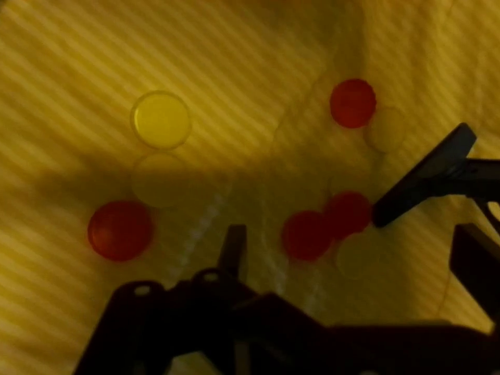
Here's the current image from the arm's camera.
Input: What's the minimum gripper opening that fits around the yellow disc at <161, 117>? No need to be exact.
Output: The true width of the yellow disc at <161, 117> is 30 mm.
